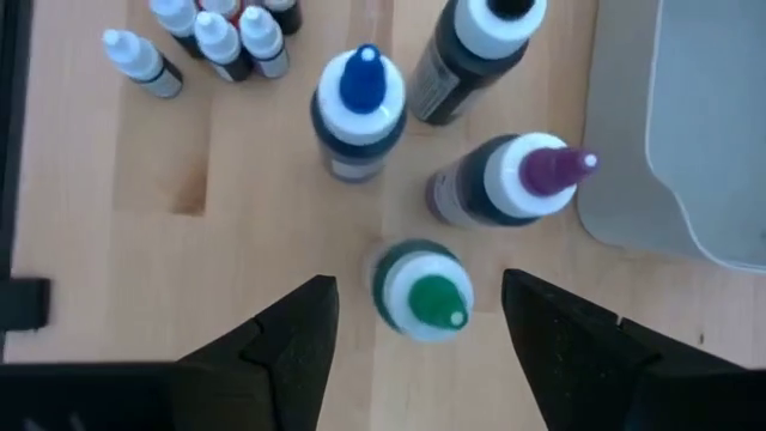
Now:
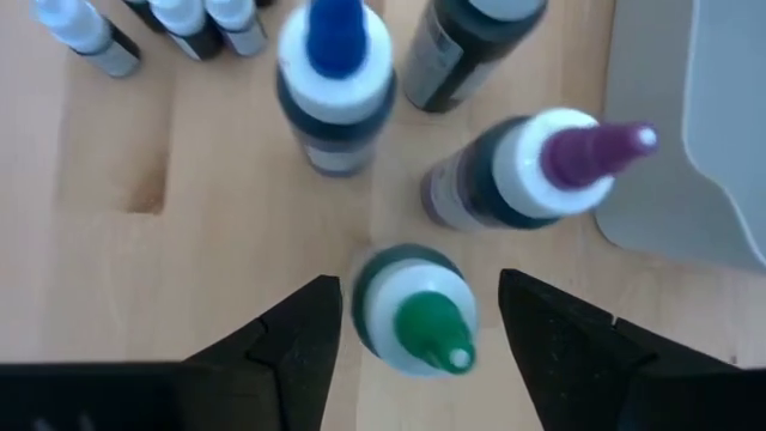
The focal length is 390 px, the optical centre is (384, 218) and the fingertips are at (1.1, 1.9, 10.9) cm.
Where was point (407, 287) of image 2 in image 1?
[418, 272]
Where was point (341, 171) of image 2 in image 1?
[357, 178]
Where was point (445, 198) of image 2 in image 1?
[446, 200]
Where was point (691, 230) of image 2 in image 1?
[652, 226]
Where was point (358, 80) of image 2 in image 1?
[377, 114]
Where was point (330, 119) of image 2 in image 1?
[353, 141]
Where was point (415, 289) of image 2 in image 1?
[424, 273]
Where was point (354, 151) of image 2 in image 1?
[370, 164]
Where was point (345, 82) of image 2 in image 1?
[367, 115]
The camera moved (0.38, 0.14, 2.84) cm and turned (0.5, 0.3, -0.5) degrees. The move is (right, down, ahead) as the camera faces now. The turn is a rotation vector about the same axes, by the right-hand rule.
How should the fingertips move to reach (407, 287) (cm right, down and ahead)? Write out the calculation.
Match in image 1: (418, 272)
Lens distortion: small, but the shift is too small to rely on once the turn is undone
Depth by eye: about 9.1 cm
Right of the camera = (x - centre x) * depth / focal length = (407 - 384) * 9.1 / 390 = 0.5 cm
Down from the camera = (y - centre y) * depth / focal length = (287 - 218) * 9.1 / 390 = 1.6 cm
Offset = (right, down, depth) - fingertips = (0.5, 1.6, 9.1) - (1.1, 1.9, 10.9) = (-0.6, -0.3, -1.8) cm
If I closed now, would that point be between the fingertips? yes
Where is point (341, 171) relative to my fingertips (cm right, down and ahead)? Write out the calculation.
Match in image 1: (357, 178)
Lens distortion: small
Without the rotation = (357, 178) rotated by (-0.5, -0.3, 0.5) degrees = (355, 181)
Shift in x = 355 - 341 = 14 px
Pixels from centre = 355 - 384 = -29 px
Depth = (focal length * move right - pixels from centre * move ahead) / shift = (390 * 0.38 - (-29) * 2.84) / 14 = (148.2 - (-82.36)) / 14 = 230.56 / 14 = 16.5 cm
Right of the camera = (x - centre x) * depth / focal length = (341 - 384) * 16.5 / 390 = -1.8 cm
Down from the camera = (y - centre y) * depth / focal length = (171 - 218) * 16.5 / 390 = -2.0 cm
Offset = (right, down, depth) - fingertips = (-1.8, -2.0, 16.5) - (1.1, 1.9, 10.9) = (-2.9, -3.9, 5.6) cm
If I closed now, would that point be between the fingertips? no
